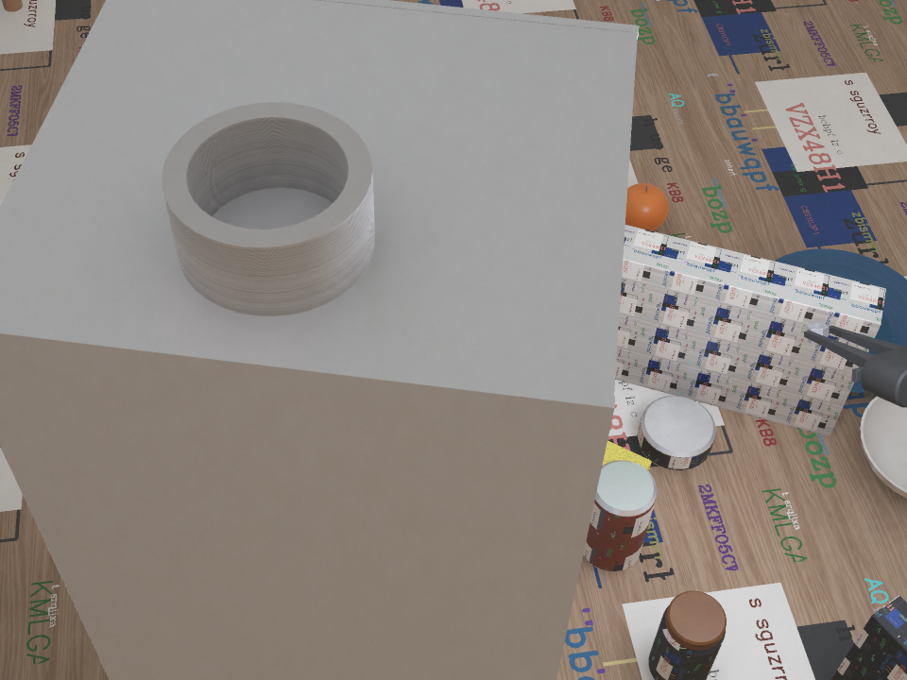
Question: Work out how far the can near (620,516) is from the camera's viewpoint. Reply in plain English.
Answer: Depth: 1.23 metres.

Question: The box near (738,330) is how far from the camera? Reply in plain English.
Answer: Its depth is about 1.35 metres.

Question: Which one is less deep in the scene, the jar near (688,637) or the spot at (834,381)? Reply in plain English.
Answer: The jar near (688,637) is closest.

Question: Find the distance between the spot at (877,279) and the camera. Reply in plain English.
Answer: That's 1.57 metres.

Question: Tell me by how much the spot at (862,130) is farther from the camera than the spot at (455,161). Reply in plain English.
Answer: It's 1.11 metres farther away.

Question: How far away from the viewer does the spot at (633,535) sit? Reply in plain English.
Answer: About 1.26 metres.

